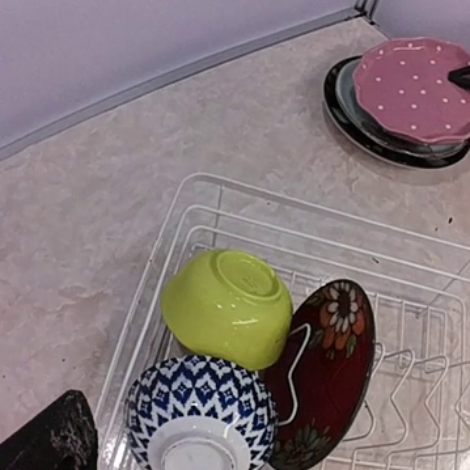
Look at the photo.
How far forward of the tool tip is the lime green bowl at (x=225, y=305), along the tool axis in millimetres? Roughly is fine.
approximately 193 mm
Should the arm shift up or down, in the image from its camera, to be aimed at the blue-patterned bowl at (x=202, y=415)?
down
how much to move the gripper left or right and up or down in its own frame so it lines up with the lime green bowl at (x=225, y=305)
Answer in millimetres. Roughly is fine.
left: 43 mm, then down: 132 mm
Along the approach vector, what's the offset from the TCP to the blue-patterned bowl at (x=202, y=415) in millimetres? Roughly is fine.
approximately 114 mm
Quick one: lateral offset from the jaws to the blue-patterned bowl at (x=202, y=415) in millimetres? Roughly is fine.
left: 53 mm
